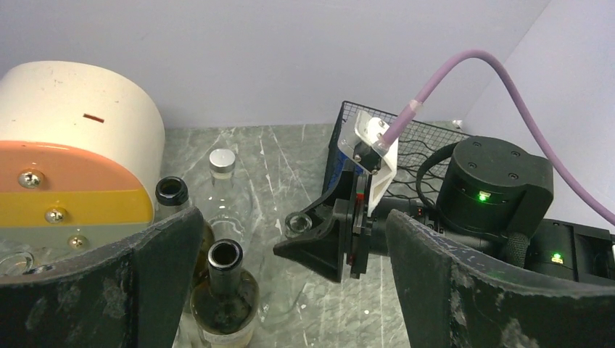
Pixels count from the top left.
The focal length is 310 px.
Quick check: width of the silver cap? Reply in plain English.
Width-wise, the silver cap comes in at 0.031 m.
what is distance between the wine bottle at (225,296) and the silver cap at (220,156)
Reply in plain English.
The vector from the wine bottle at (225,296) to the silver cap at (220,156) has a length of 0.175 m.
